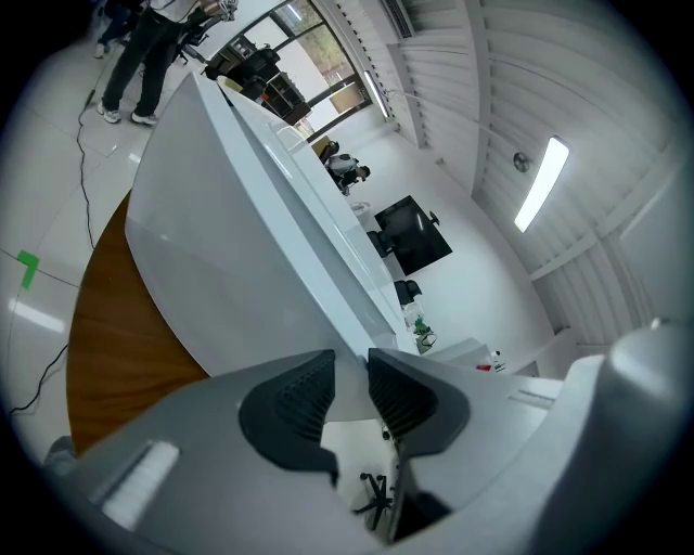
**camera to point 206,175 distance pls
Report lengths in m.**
0.077 m

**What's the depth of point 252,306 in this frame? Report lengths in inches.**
3.9 in

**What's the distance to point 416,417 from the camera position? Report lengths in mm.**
53 mm

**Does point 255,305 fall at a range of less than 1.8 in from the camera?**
no

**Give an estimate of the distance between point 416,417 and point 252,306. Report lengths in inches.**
4.4 in

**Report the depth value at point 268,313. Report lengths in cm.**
9.7 cm

